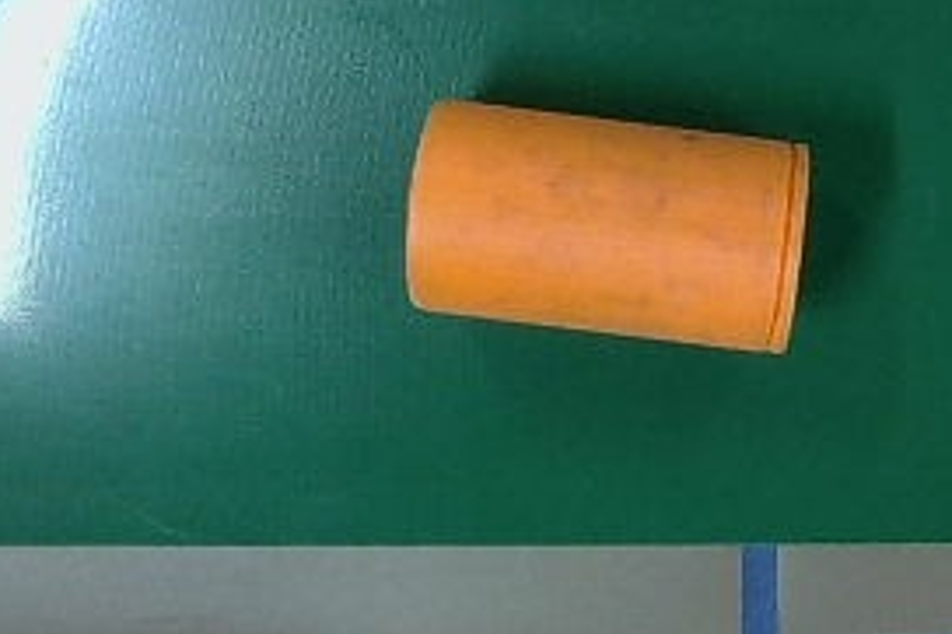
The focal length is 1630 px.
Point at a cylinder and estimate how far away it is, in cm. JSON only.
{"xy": [565, 222], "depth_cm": 33.4}
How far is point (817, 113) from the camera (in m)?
0.362
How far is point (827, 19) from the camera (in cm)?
35.8
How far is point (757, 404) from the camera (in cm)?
37.4
